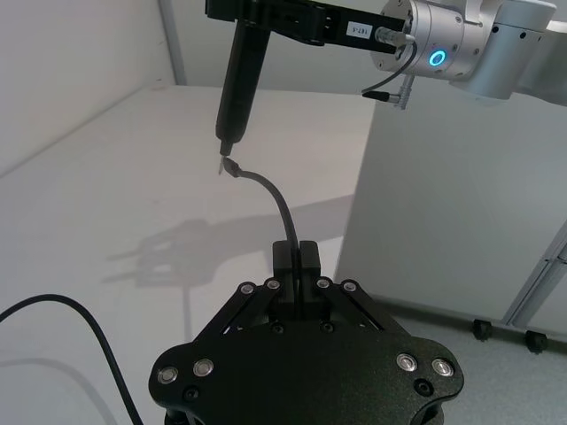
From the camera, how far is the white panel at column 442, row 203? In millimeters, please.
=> 906 mm
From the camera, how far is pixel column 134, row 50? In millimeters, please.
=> 828 mm
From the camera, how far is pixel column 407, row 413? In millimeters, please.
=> 90 mm
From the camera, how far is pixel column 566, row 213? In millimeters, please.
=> 820 mm
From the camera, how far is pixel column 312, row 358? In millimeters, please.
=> 106 mm
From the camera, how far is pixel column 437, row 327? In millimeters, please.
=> 1111 mm
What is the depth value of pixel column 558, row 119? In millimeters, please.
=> 720 mm
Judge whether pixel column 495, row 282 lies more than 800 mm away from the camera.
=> yes
